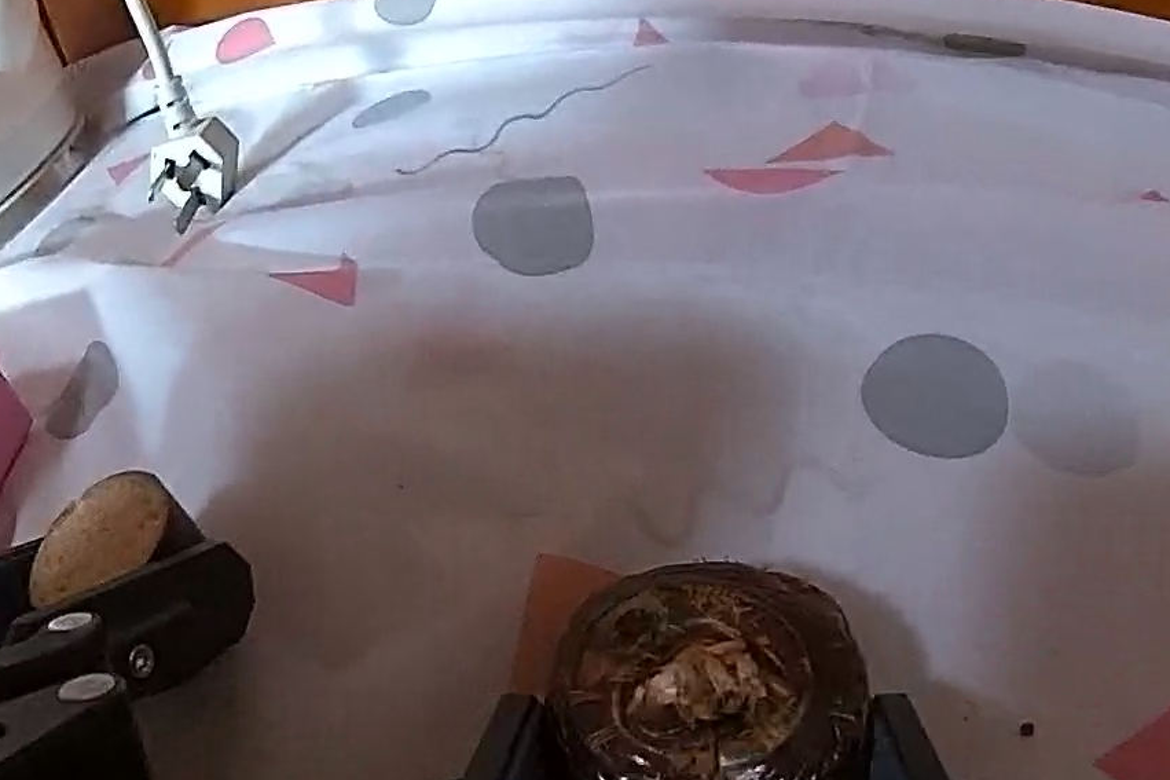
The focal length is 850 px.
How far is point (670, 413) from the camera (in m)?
0.167
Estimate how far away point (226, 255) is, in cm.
20.5
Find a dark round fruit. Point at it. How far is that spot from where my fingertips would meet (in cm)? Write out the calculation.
Where the fingertips would meet: pixel (709, 722), depth ≈ 12.9 cm
Dark round fruit: pixel (705, 725), depth ≈ 10.3 cm
Forward = object depth - fingertip depth = 10.3 - 12.9 = -2.6 cm
Right of the fingertips ≈ -0.1 cm
Down from the fingertips ≈ -0.7 cm
Total distance = sqrt(forward^2 + right^2 + down^2) = sqrt((-2.6)^2 + (-0.1)^2 + (-0.7)^2) = 2.7 cm
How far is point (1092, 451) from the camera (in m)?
0.156
